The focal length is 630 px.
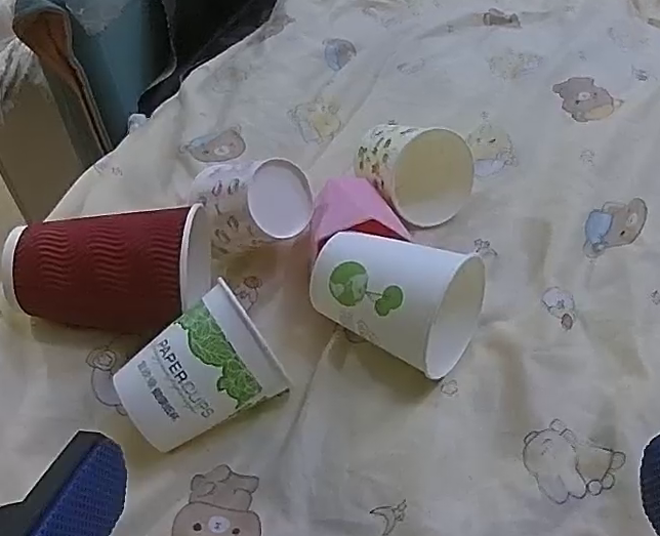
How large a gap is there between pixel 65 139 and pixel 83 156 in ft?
0.851

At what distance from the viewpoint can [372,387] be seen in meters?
0.347

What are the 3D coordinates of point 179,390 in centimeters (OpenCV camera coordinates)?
(-7.8, 6.3, 31.6)

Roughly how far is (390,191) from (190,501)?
0.238 metres

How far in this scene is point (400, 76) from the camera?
0.613 metres

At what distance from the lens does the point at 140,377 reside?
1.051ft

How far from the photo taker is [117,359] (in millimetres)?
392

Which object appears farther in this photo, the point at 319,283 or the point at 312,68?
the point at 312,68

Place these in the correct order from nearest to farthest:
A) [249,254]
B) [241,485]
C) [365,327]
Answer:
[241,485]
[365,327]
[249,254]

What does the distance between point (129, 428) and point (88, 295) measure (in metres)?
0.084

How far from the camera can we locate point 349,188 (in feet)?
1.385

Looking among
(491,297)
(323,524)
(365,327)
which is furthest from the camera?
(491,297)

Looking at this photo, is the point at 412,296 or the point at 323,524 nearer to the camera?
the point at 323,524

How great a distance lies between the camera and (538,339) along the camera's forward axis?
345mm

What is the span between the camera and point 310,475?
31.4 cm

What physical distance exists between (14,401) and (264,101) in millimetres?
350

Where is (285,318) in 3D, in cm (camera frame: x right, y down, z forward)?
(-2.9, 3.2, 40.6)

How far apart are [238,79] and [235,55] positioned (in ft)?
0.321

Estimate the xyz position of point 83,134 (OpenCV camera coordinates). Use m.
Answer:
(-0.275, -0.145, 0.654)

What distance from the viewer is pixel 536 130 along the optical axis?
49.8cm

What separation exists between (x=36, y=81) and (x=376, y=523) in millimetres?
803

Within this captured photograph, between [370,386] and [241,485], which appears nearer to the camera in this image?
[241,485]

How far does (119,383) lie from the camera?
32.4cm
